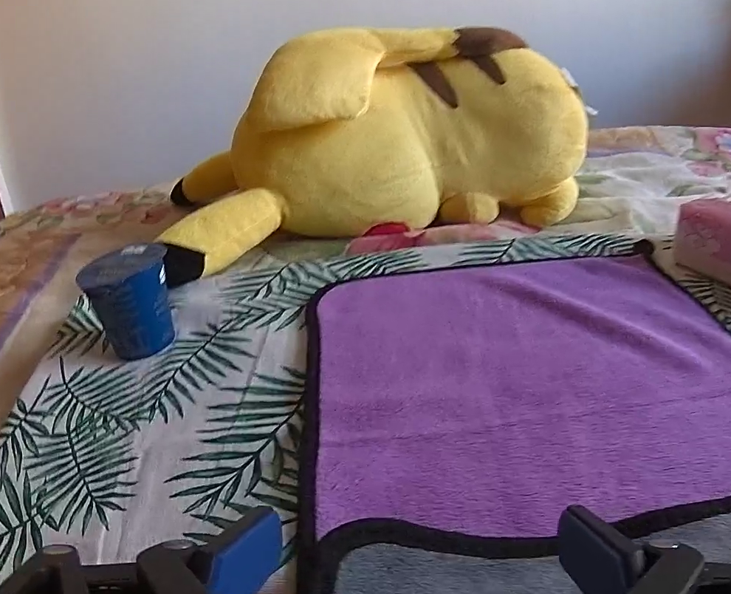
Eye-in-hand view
(1) Based on this photo, what's the distance between the purple towel at x=512, y=385 and the bedspread at x=47, y=437?
A) 80 cm B) 29 cm C) 48 cm D) 134 cm
Solution: B
(2) Range to the purple towel at x=512, y=385?
A) 44 cm B) 20 cm C) 29 cm
Solution: C
(3) distance from camera to the bedspread at x=47, y=437?
A) 141 cm B) 65 cm C) 30 cm
Solution: C
(4) Could you work out the distance between the blue cup at x=127, y=301 and the yellow plush toy at x=409, y=134?
A) 32 cm B) 68 cm
Solution: A
(5) Compared with the yellow plush toy at x=409, y=134, is the surface at x=708, y=343 farther from the camera?
A) No B) Yes
Solution: A
